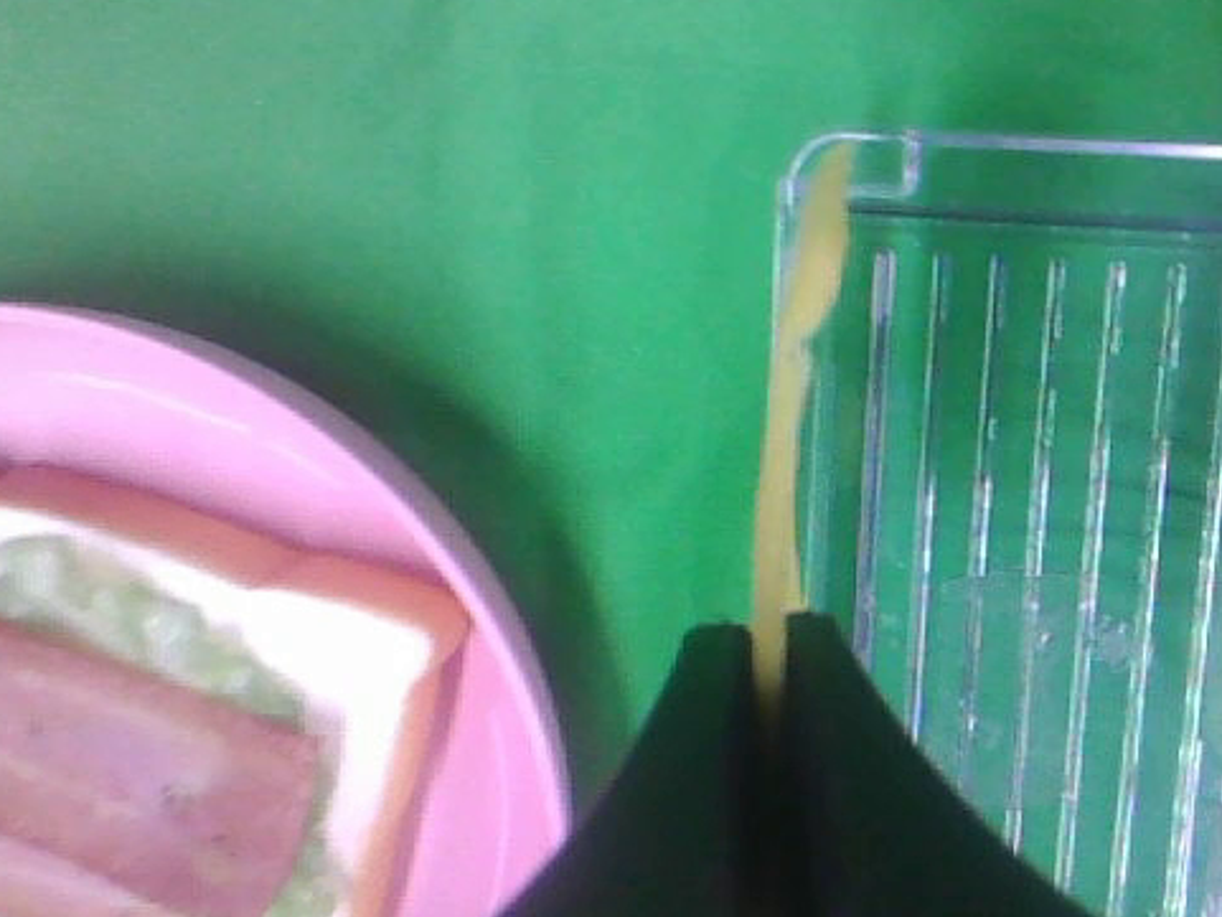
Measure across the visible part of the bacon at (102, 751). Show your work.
Real size ~ 4.1 cm
Opposite edges: (62, 857), (134, 669)
Size in the image = sqrt((134 - 62)**2 + (857 - 669)**2) = 201 px
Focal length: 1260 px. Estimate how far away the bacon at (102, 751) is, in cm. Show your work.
Distance = focal length * real size / size in the image = 1260 * 4.1 / 201 = 25.7 cm
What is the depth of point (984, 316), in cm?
25.2
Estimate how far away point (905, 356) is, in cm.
25.5
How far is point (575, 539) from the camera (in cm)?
26.8
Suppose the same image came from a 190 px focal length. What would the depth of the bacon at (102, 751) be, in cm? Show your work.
Distance = focal length * real size / size in the image = 190 * 4.1 / 201 = 3.9 cm
